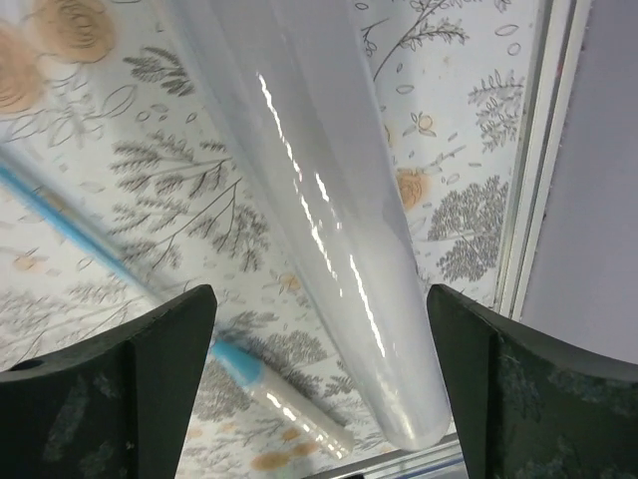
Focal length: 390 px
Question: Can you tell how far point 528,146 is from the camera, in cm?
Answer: around 23.7 cm

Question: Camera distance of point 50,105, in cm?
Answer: around 16.8 cm

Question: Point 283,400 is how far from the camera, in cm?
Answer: around 30.9 cm

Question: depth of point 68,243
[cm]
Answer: around 21.0 cm

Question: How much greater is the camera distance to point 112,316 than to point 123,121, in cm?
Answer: around 6.9 cm

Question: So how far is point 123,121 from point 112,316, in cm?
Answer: around 13.1 cm

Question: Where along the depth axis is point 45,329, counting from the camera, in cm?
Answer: around 24.2 cm

